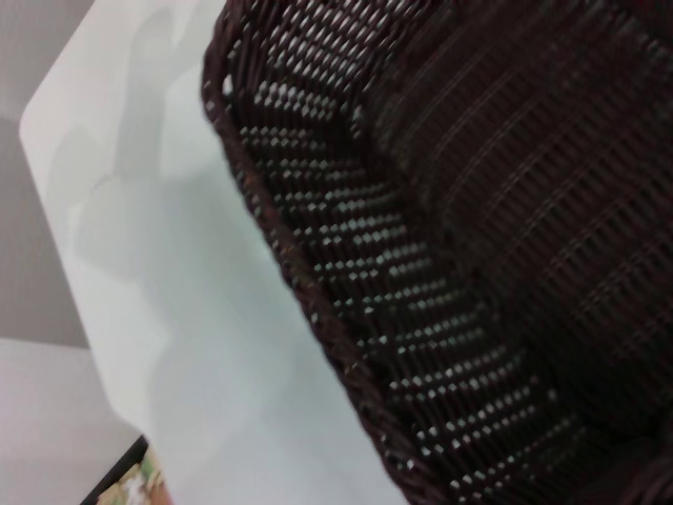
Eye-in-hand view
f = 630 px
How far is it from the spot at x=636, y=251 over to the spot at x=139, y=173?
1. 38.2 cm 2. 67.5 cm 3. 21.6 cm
1. 38.2 cm
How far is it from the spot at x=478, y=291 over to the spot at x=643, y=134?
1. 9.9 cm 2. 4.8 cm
1. 9.9 cm
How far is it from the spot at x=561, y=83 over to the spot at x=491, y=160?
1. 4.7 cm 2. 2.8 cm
1. 4.7 cm
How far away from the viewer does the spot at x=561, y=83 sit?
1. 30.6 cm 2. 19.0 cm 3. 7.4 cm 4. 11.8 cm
1. 30.6 cm
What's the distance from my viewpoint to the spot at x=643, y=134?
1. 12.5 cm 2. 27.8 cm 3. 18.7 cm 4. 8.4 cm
2. 27.8 cm
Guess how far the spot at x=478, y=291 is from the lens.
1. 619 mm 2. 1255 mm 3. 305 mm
3. 305 mm
